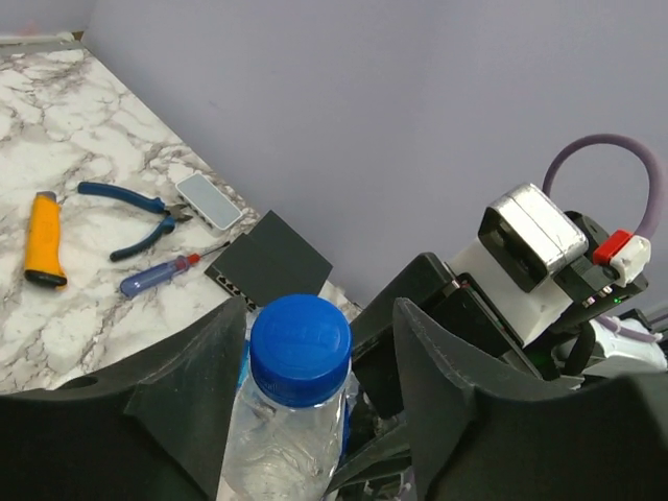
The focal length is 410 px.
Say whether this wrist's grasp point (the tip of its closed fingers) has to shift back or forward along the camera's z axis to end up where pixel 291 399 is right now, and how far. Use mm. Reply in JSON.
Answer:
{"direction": "back", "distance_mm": 21}

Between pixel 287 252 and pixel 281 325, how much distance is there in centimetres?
59.2

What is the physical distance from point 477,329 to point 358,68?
0.530 metres

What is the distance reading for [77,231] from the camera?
506mm

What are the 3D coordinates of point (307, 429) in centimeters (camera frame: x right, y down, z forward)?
(-1.1, 6.2, 14.6)

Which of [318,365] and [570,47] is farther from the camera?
[570,47]

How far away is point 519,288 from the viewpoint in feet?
0.680

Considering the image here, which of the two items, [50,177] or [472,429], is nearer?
[472,429]

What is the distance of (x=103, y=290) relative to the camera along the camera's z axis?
485 mm

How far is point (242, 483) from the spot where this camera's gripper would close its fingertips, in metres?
0.078

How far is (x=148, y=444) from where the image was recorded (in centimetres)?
7.2

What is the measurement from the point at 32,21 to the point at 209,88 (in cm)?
27.3

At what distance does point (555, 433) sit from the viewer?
0.044 meters

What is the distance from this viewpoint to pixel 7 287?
1.380ft

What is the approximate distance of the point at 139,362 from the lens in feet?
0.287

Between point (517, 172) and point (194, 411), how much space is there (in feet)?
2.100

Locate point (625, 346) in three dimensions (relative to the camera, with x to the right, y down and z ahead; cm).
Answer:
(27.3, 8.6, 38.3)

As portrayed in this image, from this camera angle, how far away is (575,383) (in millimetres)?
306

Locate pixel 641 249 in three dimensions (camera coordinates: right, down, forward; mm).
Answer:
(139, -3, 185)

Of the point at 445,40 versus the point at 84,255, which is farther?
the point at 445,40

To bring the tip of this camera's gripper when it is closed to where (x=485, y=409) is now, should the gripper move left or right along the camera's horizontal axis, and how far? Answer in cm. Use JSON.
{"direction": "right", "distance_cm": 2.7}

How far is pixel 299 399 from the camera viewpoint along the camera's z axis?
0.128 metres

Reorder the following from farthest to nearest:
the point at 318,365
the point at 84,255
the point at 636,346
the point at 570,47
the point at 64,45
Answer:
1. the point at 64,45
2. the point at 570,47
3. the point at 84,255
4. the point at 636,346
5. the point at 318,365

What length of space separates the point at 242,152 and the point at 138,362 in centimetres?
71.5

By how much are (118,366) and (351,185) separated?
0.659 m

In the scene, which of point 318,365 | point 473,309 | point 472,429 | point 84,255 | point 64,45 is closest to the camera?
point 472,429

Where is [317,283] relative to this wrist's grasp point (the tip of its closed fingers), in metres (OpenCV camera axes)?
(-0.028, 0.030, 0.573)
